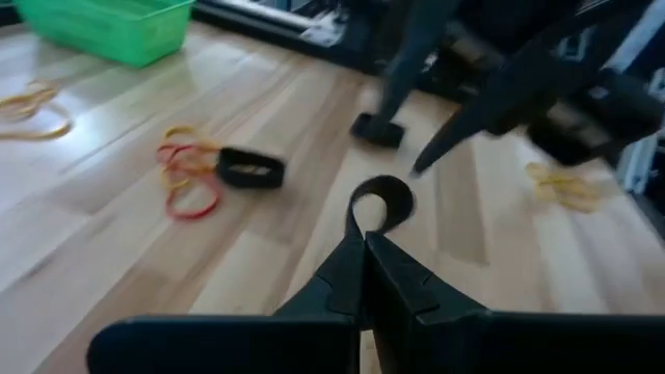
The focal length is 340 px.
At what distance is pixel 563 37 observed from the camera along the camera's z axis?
0.15 metres

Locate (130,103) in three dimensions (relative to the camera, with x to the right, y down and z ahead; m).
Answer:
(-0.192, -0.081, 0.313)

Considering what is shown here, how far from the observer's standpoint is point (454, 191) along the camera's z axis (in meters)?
0.32

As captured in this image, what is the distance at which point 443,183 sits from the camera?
32.2 cm

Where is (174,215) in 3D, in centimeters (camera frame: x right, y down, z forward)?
(-10.8, 1.7, 22.5)

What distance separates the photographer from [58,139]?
0.26m

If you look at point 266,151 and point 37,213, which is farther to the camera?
point 266,151

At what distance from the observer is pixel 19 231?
193 millimetres

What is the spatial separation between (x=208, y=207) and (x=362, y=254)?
0.18 metres

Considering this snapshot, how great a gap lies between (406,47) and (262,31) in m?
0.41

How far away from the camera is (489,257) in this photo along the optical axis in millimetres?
260

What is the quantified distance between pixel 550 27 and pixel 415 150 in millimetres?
208

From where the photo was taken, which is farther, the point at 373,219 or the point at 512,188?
the point at 512,188

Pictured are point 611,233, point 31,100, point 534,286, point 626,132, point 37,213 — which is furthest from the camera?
point 611,233

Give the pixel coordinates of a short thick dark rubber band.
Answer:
(379, 199)

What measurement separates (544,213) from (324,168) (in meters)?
0.21

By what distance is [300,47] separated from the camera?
49.4 cm

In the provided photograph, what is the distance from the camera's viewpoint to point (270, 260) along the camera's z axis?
215 millimetres
